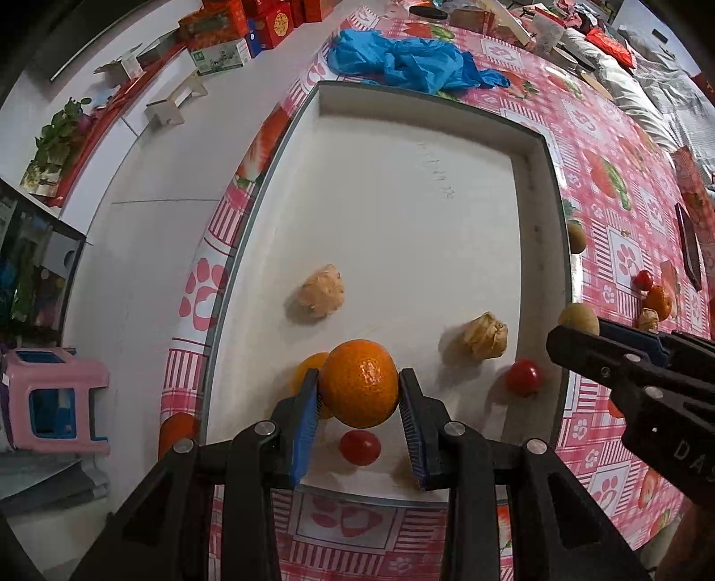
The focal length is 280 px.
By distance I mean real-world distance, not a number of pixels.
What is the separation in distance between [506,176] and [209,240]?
0.24m

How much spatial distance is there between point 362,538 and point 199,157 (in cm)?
126.8

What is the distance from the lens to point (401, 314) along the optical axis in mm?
173

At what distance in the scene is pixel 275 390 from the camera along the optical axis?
0.16 metres

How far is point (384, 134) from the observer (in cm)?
20.5

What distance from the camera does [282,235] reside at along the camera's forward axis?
0.603 ft

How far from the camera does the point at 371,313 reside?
0.568ft

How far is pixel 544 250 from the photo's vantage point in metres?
0.18

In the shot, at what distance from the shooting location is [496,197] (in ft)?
0.64

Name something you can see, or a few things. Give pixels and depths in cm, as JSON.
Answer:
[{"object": "white tray", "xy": [543, 215], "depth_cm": 18.3}, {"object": "cherry tomato", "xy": [360, 447], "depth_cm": 14.1}]

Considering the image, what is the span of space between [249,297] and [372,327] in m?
0.08

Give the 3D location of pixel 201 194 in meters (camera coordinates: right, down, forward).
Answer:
(-0.588, -0.410, 0.841)

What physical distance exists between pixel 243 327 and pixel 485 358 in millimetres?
152

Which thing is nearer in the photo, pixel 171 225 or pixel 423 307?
pixel 423 307

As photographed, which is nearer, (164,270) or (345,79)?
(345,79)

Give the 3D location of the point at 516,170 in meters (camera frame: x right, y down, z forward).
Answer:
(0.144, -0.124, 0.202)

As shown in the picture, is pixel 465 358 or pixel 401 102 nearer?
pixel 465 358

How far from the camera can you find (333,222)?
0.19 metres
